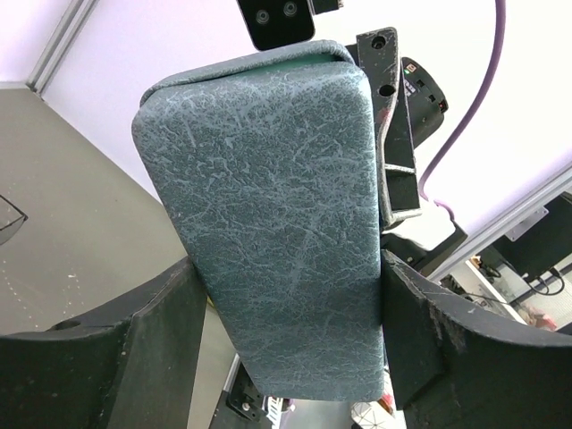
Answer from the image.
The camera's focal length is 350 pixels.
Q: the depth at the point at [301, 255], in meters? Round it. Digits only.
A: 0.12
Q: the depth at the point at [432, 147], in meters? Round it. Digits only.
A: 0.76
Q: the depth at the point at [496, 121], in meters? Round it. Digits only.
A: 0.74
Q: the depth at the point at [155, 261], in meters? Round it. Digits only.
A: 0.70
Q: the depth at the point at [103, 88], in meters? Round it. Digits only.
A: 0.82
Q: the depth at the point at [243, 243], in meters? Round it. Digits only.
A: 0.12
